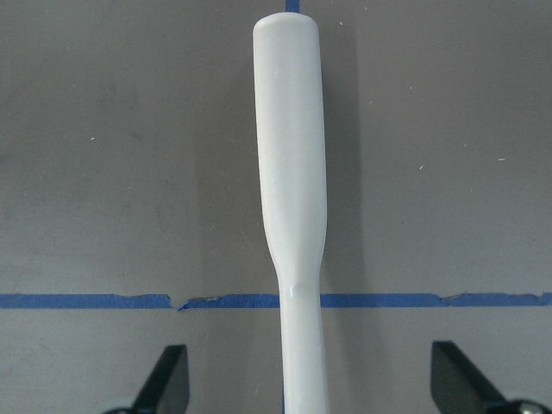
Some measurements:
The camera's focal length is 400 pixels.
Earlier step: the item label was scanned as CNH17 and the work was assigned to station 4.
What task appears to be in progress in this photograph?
The gripper appears to be approaching the white handle-like object, possibly in order to pick it up.

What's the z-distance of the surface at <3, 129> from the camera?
About 0.269 m from the camera.

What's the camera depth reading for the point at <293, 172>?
About 0.228 m.

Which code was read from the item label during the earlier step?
CNH17

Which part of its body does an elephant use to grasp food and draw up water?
An elephant uses its trunk to grasp food and draw up water.

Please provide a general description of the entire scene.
A long, smooth white object resembling a handle, with a thick upper part and a narrower lower part, lies on a flat grey surface. Strips of blue tape run across the surface, and part of the tape lies beneath the white object. Two dark gripper fingers are visible at the lower edge of the view.

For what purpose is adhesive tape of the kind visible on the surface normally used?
Masking or marking surfaces

